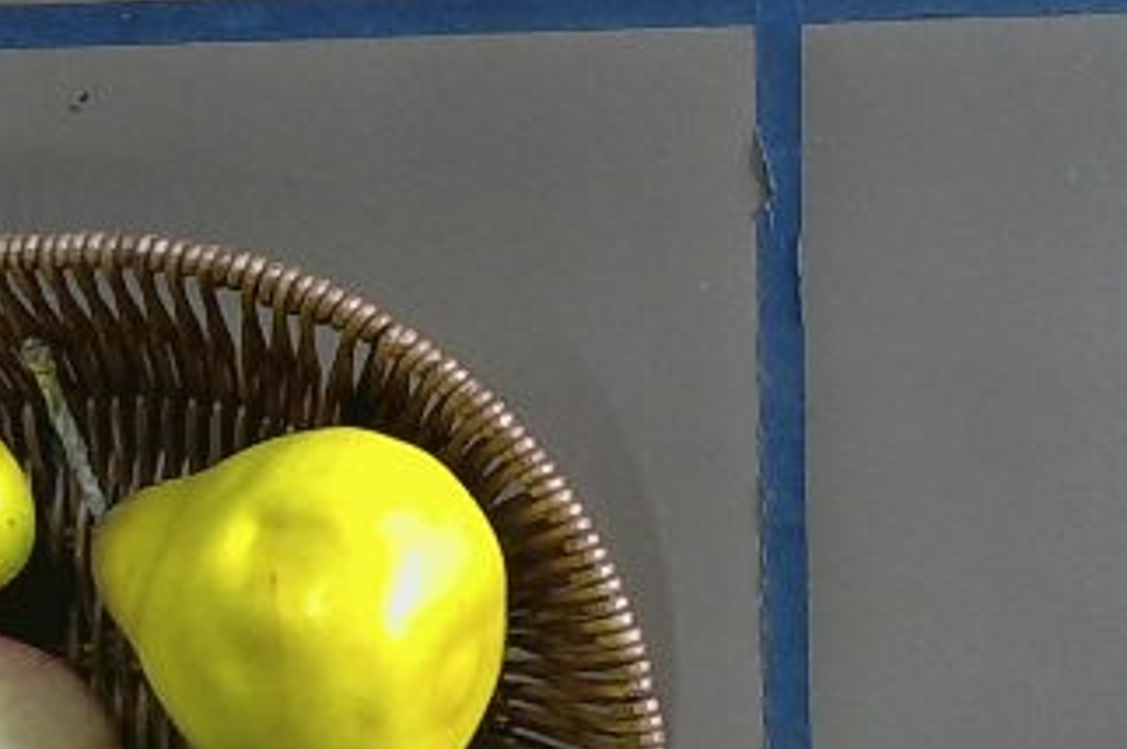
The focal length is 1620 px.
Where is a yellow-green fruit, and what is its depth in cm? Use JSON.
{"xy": [306, 593], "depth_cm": 28.5}
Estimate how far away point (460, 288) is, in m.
0.365
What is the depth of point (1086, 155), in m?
0.355
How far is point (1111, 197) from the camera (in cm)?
35.5
